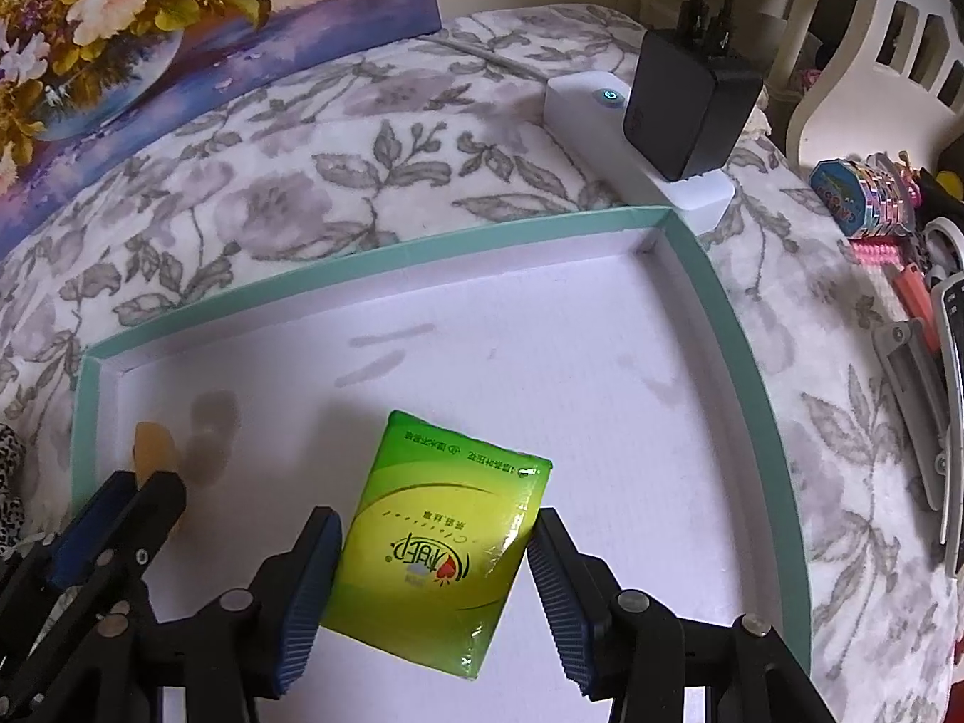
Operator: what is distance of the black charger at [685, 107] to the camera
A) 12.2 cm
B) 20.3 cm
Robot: A
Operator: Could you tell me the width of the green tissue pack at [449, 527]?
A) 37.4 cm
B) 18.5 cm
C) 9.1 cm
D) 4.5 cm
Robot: D
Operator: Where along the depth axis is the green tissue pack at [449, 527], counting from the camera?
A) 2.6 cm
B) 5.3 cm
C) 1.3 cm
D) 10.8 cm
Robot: D
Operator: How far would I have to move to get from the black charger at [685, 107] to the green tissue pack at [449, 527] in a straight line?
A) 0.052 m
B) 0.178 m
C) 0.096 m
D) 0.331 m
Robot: B
